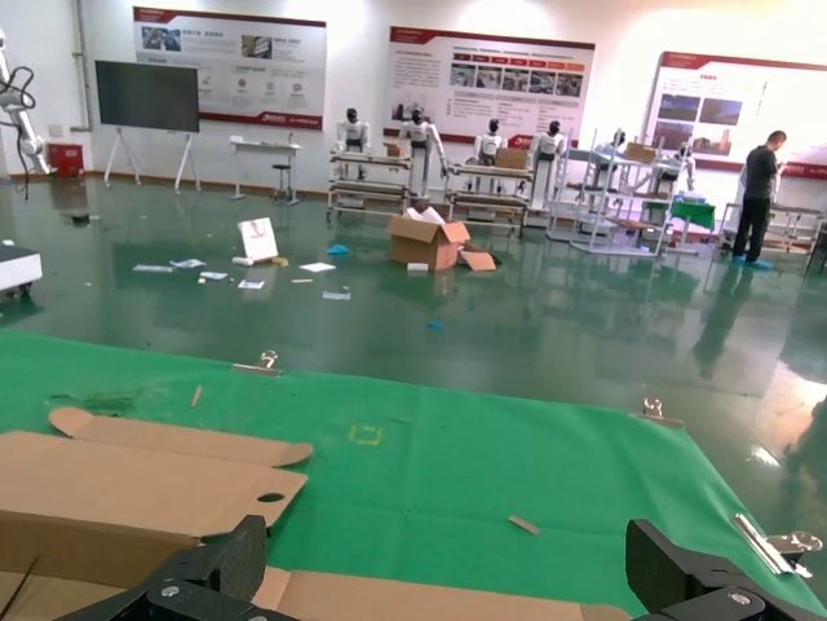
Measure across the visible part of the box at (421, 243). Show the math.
Actual size: about 57.2 cm
Opposite edges: (390, 240), (457, 247)
Size in the image = sqrt((457 - 390)^2 + (247 - 240)^2) = 67 px
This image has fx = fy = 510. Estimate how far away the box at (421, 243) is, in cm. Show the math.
Distance = focal length * actual size / size in the image = 510 * 57.2 / 67 = 435.4 cm
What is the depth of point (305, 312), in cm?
320.1
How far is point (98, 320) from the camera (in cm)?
274.5
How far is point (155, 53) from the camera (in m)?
5.777
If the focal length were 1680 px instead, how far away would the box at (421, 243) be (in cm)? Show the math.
Distance = focal length * actual size / size in the image = 1680 * 57.2 / 67 = 1434.3 cm
